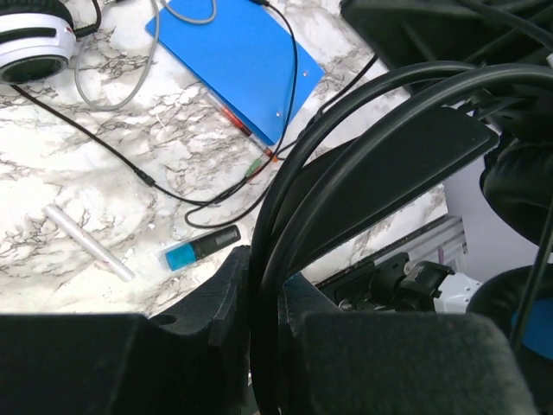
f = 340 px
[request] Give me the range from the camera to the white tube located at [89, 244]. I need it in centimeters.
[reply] About 38.7 cm
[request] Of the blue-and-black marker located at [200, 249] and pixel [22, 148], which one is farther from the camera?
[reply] The blue-and-black marker located at [200, 249]
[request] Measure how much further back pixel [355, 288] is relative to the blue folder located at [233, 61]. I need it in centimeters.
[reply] About 11.8 cm
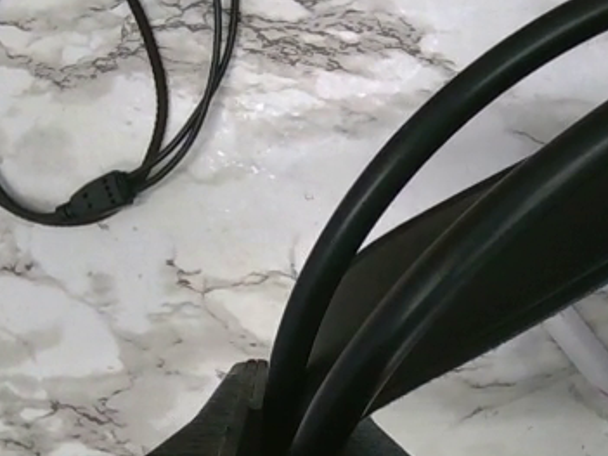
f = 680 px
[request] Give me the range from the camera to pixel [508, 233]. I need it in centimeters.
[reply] About 7.6 cm
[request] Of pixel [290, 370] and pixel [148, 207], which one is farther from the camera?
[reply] Pixel [148, 207]
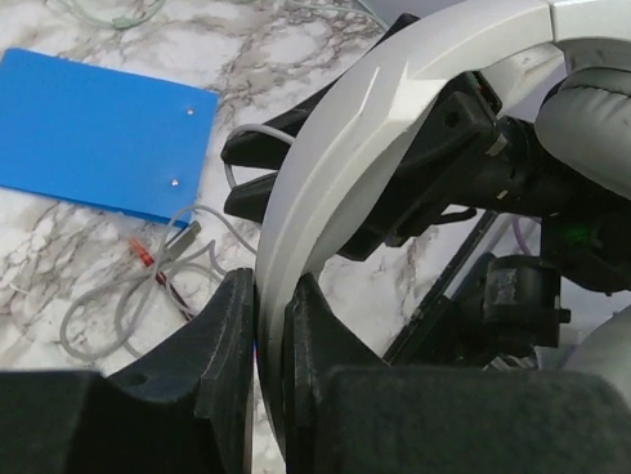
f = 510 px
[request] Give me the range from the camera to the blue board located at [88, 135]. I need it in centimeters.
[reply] About 50.8 cm
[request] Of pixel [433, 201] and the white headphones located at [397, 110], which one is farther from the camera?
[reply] Pixel [433, 201]
